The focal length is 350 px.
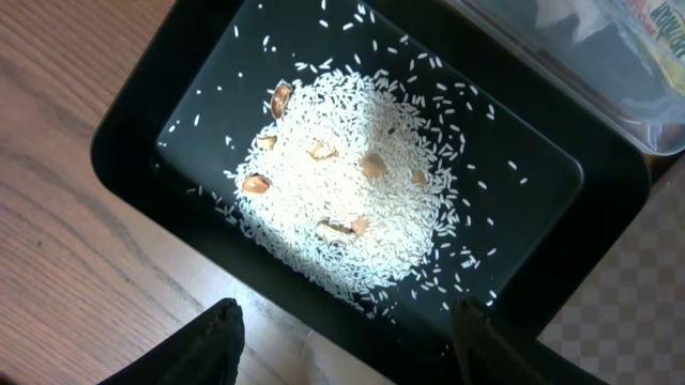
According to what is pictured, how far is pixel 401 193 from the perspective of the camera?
225 millimetres

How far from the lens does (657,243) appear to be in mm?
233

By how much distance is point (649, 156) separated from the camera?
225 mm

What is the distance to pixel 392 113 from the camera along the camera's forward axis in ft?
0.736

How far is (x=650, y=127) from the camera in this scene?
220 mm

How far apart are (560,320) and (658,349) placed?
0.237 ft

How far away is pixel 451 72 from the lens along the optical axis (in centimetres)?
22.2

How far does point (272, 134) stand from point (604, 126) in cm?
19.6

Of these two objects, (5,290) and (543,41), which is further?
(5,290)

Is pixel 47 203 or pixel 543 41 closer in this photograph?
pixel 543 41

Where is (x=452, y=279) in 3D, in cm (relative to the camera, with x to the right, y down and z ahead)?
(7.3, 5.9, 23.8)

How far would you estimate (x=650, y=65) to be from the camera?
0.207 m

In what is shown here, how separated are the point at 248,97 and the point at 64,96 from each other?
0.125 metres

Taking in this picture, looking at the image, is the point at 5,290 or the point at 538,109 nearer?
the point at 538,109

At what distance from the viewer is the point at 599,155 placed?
0.688 ft

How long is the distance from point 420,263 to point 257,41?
0.181 metres

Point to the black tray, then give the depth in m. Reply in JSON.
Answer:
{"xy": [535, 215], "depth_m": 0.232}

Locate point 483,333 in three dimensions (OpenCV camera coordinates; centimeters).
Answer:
(3.1, 3.1, 7.8)
